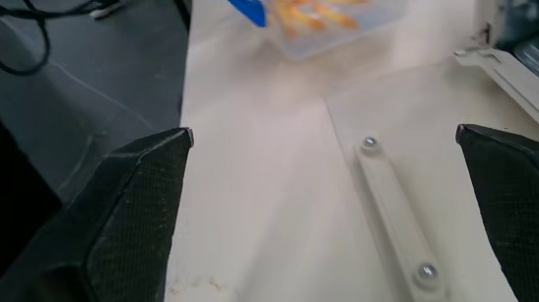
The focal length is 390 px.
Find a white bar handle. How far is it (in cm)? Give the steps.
Location: (394, 236)
Edge pixels: (387, 233), (418, 222)
Size in the image = √((418 - 387)² + (233 - 222)²) = 33 px
Real size ≈ 2.1 cm
Depth = focal length × real size / size in the image = 390 × 2.1 / 33 = 24.8 cm
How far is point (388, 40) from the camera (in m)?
0.425
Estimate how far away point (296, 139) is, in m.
0.335
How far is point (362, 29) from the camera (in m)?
0.428
